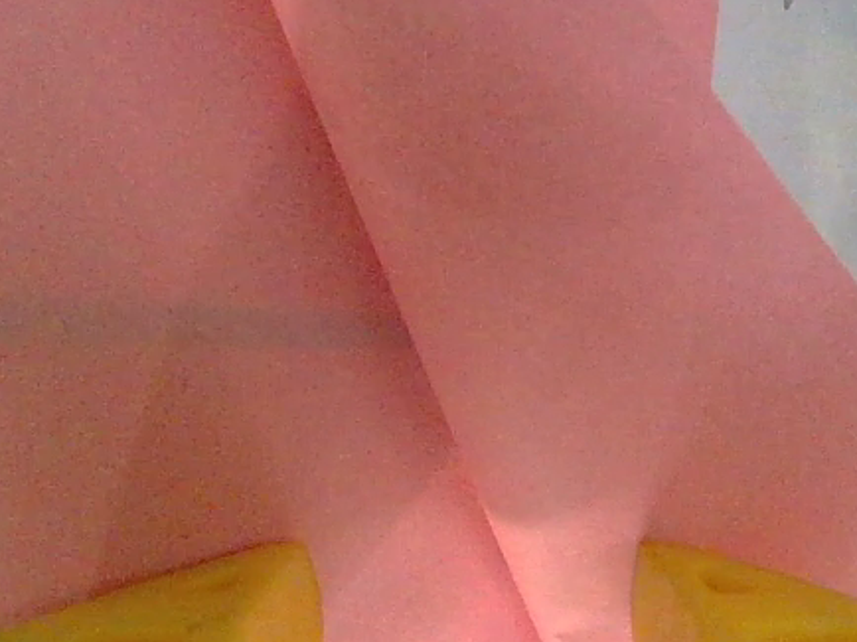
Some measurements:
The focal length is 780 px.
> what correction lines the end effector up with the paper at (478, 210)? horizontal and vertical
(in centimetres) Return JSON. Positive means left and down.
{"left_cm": -0.1, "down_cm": -3.9}
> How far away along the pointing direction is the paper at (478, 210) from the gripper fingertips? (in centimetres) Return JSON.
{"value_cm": 2.1}
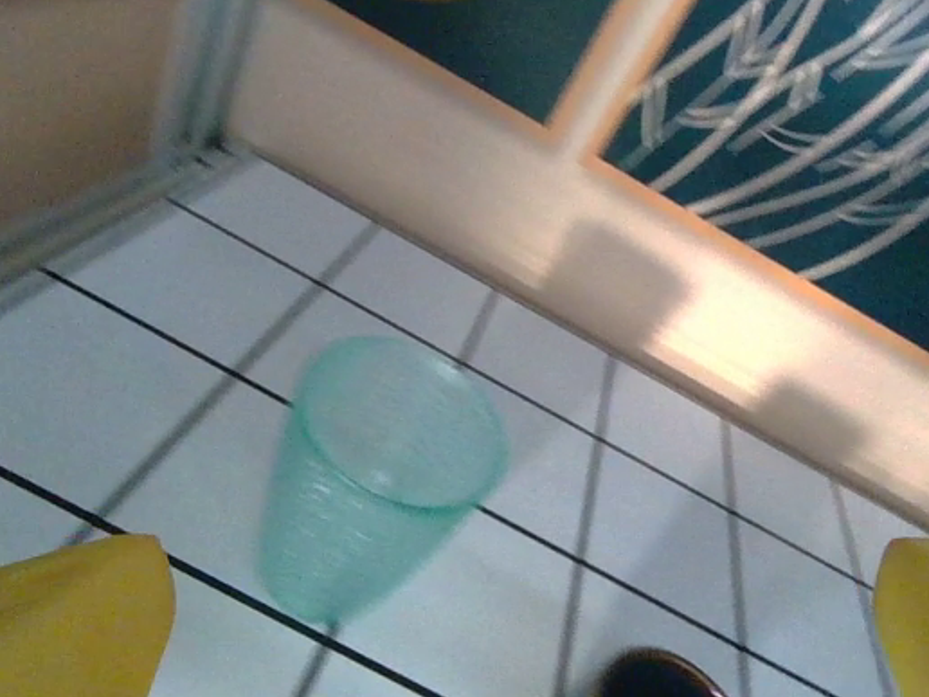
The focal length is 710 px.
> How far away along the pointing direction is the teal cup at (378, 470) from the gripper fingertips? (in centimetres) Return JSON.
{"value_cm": 15.2}
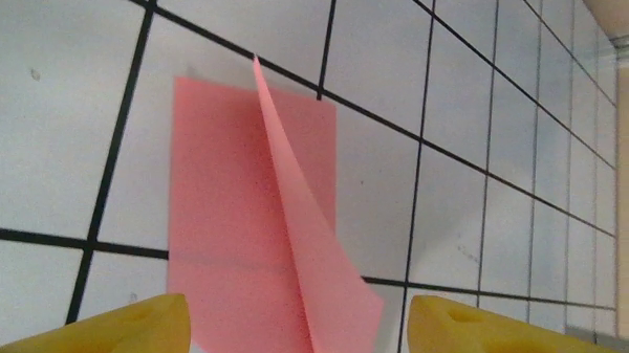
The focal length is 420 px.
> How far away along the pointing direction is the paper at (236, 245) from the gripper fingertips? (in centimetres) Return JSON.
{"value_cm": 8.8}
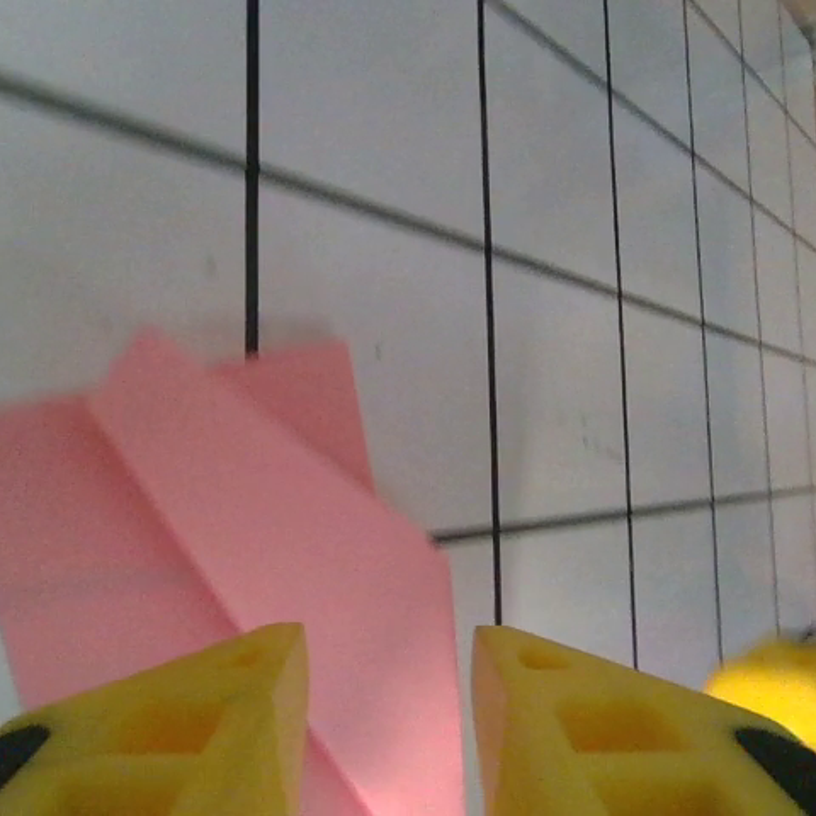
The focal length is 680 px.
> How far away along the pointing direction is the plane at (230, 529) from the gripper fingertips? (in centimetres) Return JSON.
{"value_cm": 6.0}
